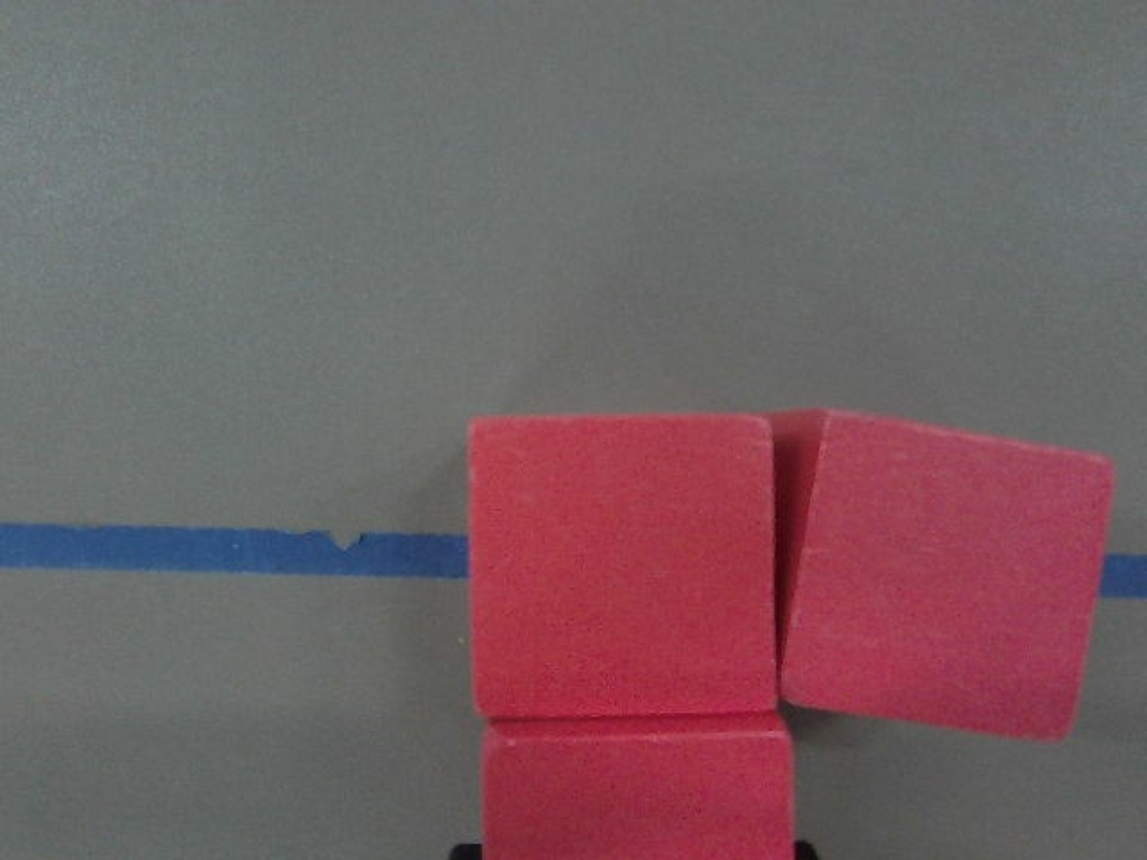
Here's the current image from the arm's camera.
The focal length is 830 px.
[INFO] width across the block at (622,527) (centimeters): 5.1
